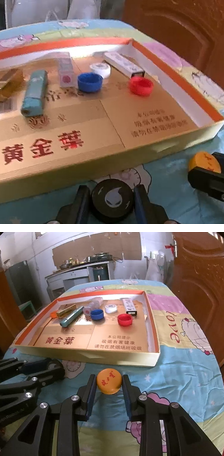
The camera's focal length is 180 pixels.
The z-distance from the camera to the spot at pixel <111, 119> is 190 millimetres.
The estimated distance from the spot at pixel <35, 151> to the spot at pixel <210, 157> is 156 millimetres.
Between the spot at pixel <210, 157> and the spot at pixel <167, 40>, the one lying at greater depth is the spot at pixel <167, 40>.
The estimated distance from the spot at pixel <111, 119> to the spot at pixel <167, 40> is 697 millimetres.
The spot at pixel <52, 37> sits 382 millimetres from the camera.
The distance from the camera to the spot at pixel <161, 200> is 130 millimetres.
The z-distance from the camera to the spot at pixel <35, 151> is 148 millimetres.
